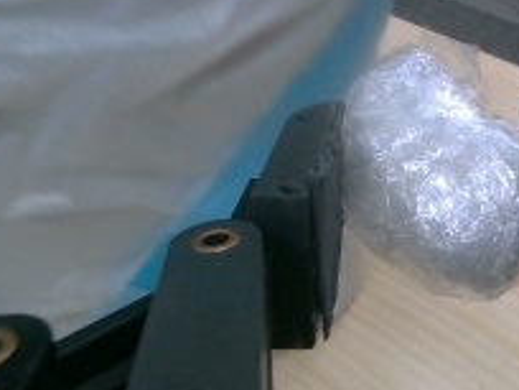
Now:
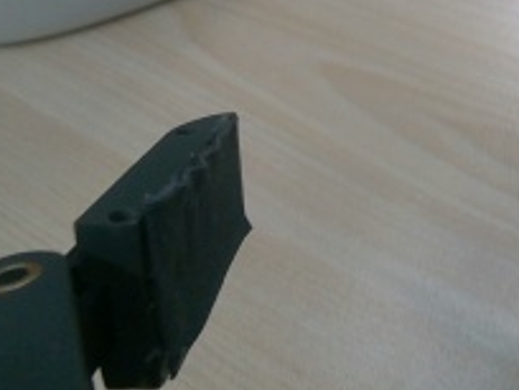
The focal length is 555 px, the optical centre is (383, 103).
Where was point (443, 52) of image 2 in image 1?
out of view
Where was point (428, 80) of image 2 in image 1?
out of view
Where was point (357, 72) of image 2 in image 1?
out of view
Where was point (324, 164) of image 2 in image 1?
out of view
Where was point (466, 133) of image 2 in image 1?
out of view
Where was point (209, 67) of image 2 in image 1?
out of view
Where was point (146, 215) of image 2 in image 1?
on the gripper
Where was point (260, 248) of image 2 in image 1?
out of view
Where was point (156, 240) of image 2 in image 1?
on the gripper
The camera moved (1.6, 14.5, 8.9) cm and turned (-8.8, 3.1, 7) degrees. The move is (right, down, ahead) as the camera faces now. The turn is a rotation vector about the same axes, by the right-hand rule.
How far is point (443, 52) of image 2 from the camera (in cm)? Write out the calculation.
Match in image 1: out of view, so can't triangulate
Depth ≈ 20.7 cm
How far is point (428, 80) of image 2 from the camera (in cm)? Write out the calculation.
Match in image 1: out of view, so can't triangulate
Depth ≈ 19.8 cm
